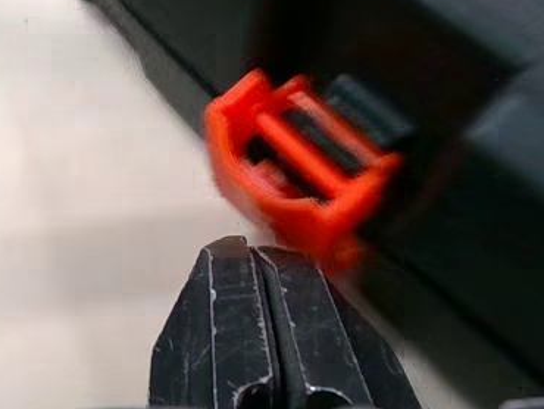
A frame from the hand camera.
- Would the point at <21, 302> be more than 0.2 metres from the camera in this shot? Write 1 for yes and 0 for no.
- 0
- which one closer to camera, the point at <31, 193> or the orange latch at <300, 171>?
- the orange latch at <300, 171>
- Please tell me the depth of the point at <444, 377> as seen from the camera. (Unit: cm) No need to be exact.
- ~11 centimetres
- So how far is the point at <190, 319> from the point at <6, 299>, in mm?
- ~60 millimetres
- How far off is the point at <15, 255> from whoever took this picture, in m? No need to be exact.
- ~0.12 metres
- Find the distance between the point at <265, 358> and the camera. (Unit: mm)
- ~68 millimetres
